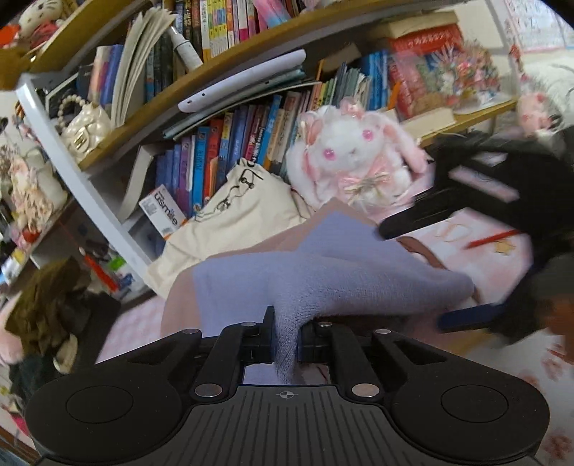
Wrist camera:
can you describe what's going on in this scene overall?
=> a camera looks past black gripper parts at a cluttered, tilted room with shelves full of colorful books. a plush toy sits in front of the books, near some draped cream and bluish fabric. more toys and knick-knacks are scattered around the edges.
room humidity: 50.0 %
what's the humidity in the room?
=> 50.0 %
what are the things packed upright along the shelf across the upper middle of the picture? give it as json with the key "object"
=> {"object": "books"}
Work out whether the plush rabbit at column 353, row 158 or point column 428, row 255 is the more distant one. Answer in a sentence.
=> The more distant is the plush rabbit at column 353, row 158.
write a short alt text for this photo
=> a black robotic gripper in front of draped fabric, a plush toy and shelves full of books.
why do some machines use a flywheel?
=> a flywheel stores spinning energy so the machine keeps running at a steadier speed.
Please verify whether the lens is less than 940mm from point column 327, row 89.
=> Yes
